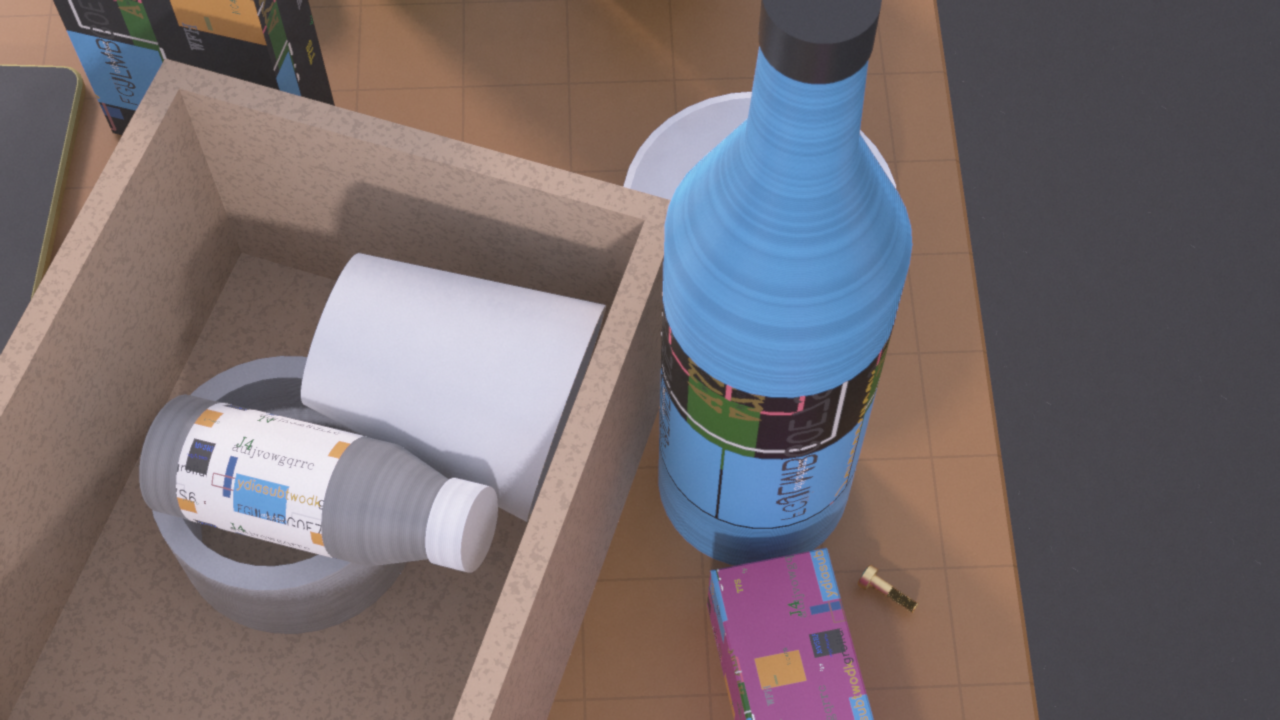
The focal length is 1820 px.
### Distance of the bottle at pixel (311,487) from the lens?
The range from the camera to the bottle at pixel (311,487) is 0.612 m.

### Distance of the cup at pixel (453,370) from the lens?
The range from the camera to the cup at pixel (453,370) is 0.619 m.

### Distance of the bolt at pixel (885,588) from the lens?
The range from the camera to the bolt at pixel (885,588) is 0.693 m.

